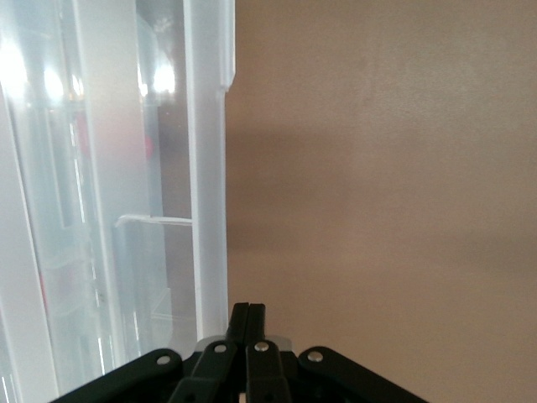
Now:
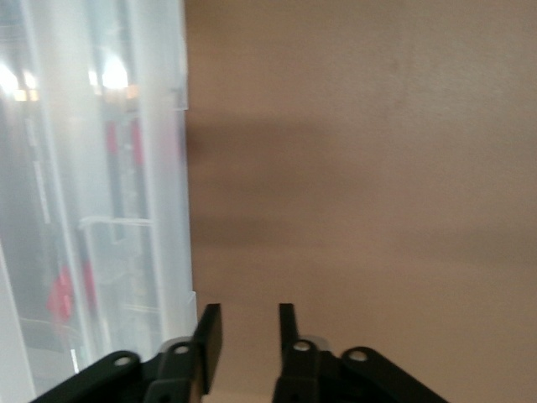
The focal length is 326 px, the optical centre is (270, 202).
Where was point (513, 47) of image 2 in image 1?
[476, 47]
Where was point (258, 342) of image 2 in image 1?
hidden
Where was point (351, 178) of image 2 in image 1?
[322, 175]
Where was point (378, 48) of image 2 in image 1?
[346, 46]
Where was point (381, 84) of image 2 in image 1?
[349, 81]
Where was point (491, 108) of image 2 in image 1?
[457, 106]
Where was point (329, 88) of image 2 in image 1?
[298, 85]
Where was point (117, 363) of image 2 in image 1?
on the gripper
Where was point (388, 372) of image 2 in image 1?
on the gripper
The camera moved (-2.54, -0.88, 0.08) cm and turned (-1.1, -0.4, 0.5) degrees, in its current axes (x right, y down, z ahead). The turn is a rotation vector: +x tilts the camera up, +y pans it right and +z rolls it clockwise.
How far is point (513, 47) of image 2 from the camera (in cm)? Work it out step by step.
In image 1: (476, 47)
Lens distortion: small
Corrected for the turn = (476, 47) rotated by (1.1, 0.4, -0.5) degrees = (480, 37)
Parallax in x = 480 − 513 = -33 px
Pixels from centre = 480 − 270 = 210 px
Depth = (focal length × move right − pixels from centre × move ahead) / parallax = (326 × (-2.54) − 210 × 0.08) / (-33) = (-828.04 − 16.8) / (-33) = -844.84 / (-33) = 25.6 cm
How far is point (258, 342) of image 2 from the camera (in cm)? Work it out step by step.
In image 1: hidden, so can't triangulate
Estimated depth ≈ 35.8 cm
